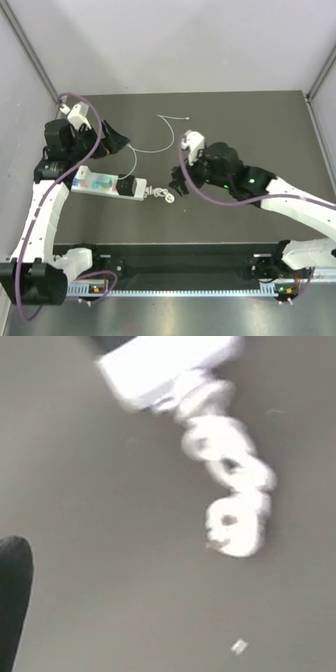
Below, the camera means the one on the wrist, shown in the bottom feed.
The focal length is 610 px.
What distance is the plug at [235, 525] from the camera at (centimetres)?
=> 35.8 centimetres or so.
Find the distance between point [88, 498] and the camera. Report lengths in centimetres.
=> Depth: 39.2 centimetres.
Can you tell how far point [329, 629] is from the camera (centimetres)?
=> Estimated at 34.9 centimetres.
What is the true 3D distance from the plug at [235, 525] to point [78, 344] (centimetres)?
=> About 16.6 centimetres, straight-line.
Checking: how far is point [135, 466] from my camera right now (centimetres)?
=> About 39.0 centimetres.
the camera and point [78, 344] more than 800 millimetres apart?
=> no
